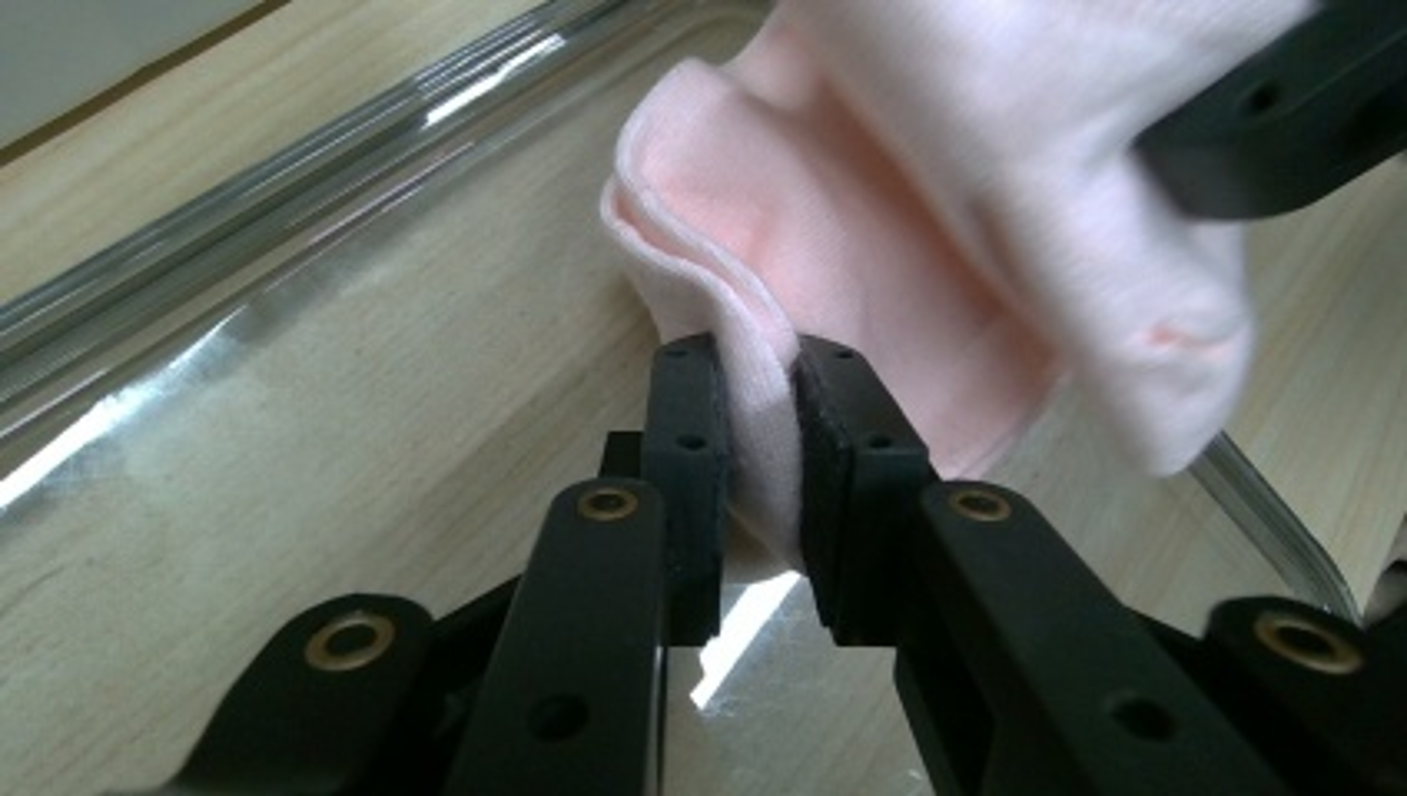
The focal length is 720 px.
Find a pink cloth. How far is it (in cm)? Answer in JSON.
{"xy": [881, 194], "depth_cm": 10.3}
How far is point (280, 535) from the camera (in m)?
0.10
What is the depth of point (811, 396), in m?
0.08
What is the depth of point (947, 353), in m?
0.11
